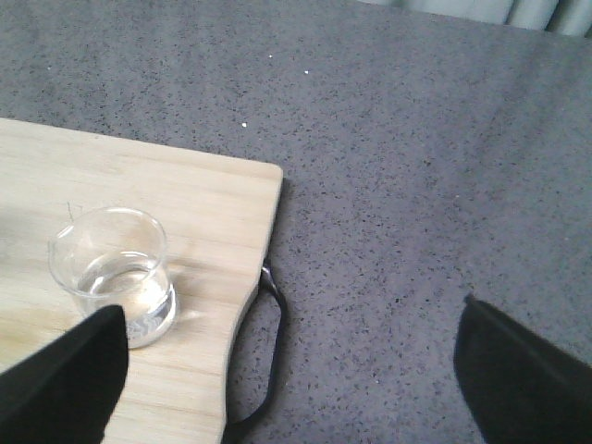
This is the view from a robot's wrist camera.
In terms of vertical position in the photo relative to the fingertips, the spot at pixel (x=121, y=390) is further down.
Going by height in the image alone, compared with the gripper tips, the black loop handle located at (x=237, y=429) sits lower.
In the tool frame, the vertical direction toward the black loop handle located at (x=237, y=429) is down.
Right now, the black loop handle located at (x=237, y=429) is 13.2 cm from the gripper tips.
